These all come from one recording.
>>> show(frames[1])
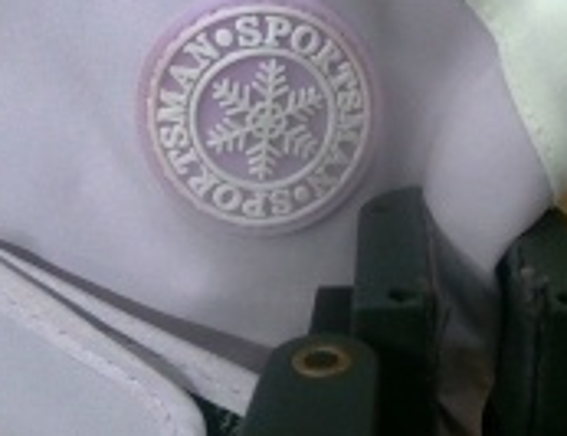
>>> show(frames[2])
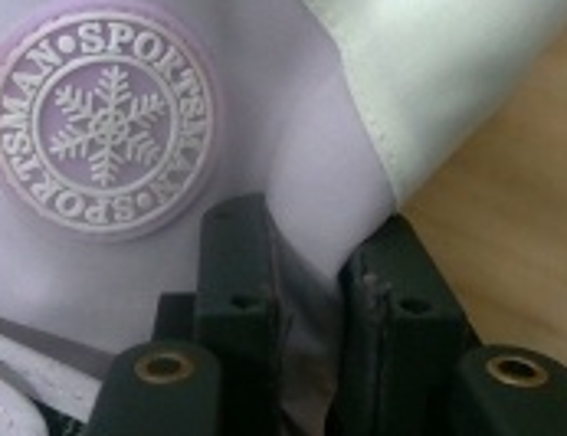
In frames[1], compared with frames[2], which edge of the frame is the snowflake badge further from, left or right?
Left
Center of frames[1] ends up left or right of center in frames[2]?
Left
